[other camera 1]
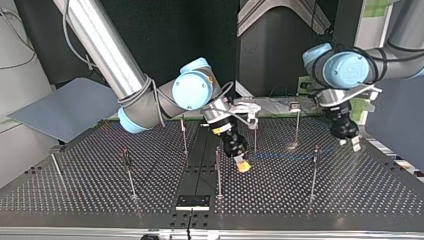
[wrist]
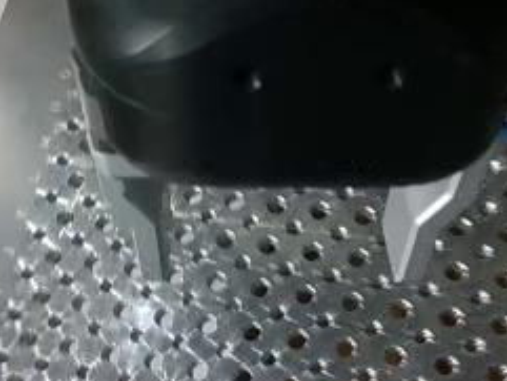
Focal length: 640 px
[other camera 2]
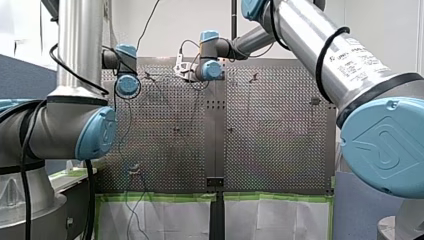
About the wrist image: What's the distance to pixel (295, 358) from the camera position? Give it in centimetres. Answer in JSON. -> {"answer_cm": 26.6}
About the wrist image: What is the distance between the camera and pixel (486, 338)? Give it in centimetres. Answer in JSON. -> {"answer_cm": 25.9}
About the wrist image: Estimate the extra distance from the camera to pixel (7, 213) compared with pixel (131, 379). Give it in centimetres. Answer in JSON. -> {"answer_cm": 4.2}
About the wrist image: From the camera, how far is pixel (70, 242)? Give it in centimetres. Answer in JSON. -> {"answer_cm": 30.2}
